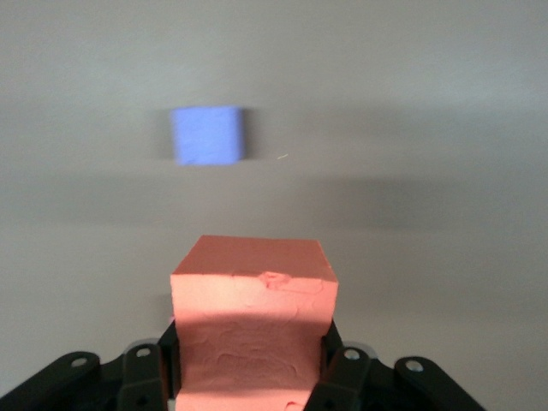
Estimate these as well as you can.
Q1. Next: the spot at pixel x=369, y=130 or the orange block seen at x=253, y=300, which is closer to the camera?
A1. orange block seen at x=253, y=300

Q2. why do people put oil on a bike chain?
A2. it cuts down friction and helps keep the chain from rusting.

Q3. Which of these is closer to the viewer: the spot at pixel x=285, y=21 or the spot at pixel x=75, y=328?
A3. spot at pixel x=285, y=21

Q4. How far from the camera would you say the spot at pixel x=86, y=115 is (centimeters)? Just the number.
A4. 39.7

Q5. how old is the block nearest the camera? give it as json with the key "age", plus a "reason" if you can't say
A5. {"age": null, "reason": "can't tell from a photo"}

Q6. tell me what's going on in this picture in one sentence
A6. a black gripper is holding a pinkish-red block above a plain grey surface, with a blue cube lying further away.

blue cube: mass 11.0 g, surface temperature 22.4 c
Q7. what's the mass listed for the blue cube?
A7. 11.0 g

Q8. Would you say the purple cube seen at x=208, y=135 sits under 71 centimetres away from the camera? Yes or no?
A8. yes

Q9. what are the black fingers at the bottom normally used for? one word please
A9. gripping

